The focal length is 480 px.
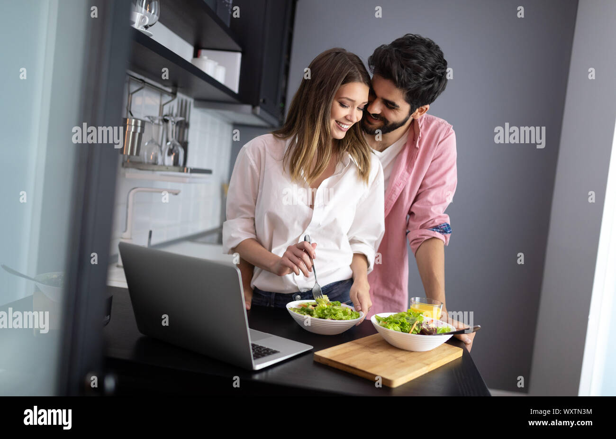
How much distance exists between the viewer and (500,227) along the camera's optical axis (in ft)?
9.25

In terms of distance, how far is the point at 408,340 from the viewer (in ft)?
3.35

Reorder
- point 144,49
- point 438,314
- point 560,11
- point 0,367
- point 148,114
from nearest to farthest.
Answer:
1. point 0,367
2. point 438,314
3. point 144,49
4. point 148,114
5. point 560,11

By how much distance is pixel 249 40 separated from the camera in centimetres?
269

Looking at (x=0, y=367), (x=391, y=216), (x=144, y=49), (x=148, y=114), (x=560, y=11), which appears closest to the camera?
(x=0, y=367)

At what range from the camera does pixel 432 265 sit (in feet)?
5.44

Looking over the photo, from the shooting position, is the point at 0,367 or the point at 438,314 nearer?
the point at 0,367

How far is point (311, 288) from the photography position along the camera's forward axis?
4.60ft

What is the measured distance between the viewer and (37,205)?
1.94ft

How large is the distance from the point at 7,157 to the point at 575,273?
2.53 metres

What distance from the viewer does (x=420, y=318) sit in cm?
107

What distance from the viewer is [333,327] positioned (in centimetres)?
110

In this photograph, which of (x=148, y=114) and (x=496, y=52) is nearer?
(x=148, y=114)

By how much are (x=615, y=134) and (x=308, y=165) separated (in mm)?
1643

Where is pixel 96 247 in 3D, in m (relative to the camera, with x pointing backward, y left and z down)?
(-0.62, 0.27, 0.04)

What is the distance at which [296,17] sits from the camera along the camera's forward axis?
298cm

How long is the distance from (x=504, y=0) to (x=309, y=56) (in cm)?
117

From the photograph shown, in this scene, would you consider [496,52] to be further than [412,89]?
Yes

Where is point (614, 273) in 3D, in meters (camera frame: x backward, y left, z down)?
(-2.21, -1.40, 0.25)

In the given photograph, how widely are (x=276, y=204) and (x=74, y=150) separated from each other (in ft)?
2.61

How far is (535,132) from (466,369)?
7.13 feet

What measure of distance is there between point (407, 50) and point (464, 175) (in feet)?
4.72
